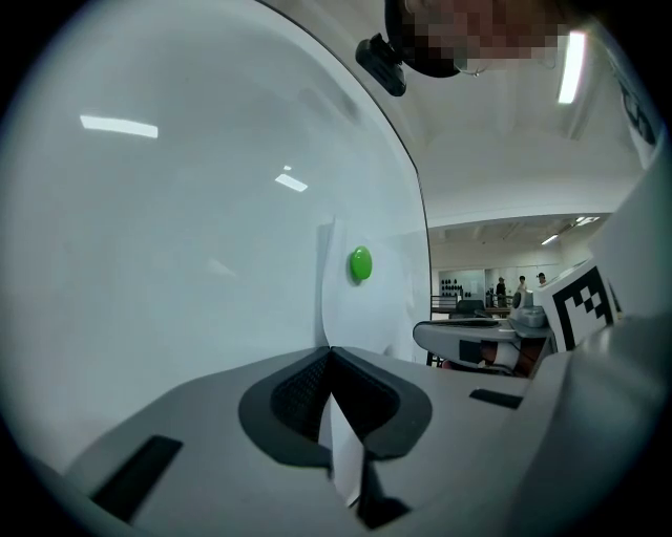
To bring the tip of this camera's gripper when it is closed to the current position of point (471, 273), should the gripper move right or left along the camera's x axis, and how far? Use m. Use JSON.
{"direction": "right", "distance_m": 5.023}

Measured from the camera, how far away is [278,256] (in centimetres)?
9.3

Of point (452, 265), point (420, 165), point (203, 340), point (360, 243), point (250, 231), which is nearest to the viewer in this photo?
point (203, 340)

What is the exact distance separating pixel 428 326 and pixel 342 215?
13.2 centimetres

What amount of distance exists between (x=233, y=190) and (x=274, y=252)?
0.037 metres

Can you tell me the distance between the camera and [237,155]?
0.207 feet

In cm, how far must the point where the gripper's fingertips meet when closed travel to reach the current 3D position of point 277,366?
5.4

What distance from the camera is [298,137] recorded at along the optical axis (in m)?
0.096

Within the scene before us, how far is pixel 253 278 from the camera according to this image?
69 mm

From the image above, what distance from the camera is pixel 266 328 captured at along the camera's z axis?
0.231ft

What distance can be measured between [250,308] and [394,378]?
7.3 centimetres

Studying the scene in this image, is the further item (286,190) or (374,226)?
(374,226)

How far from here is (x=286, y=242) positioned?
0.092 meters

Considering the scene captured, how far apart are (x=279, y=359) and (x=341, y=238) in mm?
98

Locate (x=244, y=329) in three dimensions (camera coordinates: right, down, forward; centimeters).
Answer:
(-4.1, 2.8, 6.3)

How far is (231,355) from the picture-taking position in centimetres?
6.7

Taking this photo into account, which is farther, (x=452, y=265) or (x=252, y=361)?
(x=452, y=265)

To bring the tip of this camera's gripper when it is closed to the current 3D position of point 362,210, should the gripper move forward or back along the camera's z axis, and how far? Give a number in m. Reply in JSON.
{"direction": "forward", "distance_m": 0.037}

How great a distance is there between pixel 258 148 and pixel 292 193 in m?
0.033

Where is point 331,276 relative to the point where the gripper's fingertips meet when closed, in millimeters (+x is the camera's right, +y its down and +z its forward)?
(-11, -48, 8)

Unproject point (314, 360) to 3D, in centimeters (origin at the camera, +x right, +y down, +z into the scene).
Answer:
(-1.2, 5.2, 8.2)

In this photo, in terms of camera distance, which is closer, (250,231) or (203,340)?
(203,340)

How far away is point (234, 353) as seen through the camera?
0.067 metres

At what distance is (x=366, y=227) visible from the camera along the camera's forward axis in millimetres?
150

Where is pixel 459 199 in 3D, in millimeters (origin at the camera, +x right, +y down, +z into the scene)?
(1904, -1062, 1963)

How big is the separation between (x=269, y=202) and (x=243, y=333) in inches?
2.59

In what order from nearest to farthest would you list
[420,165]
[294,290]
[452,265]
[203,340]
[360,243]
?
[203,340] → [294,290] → [360,243] → [420,165] → [452,265]
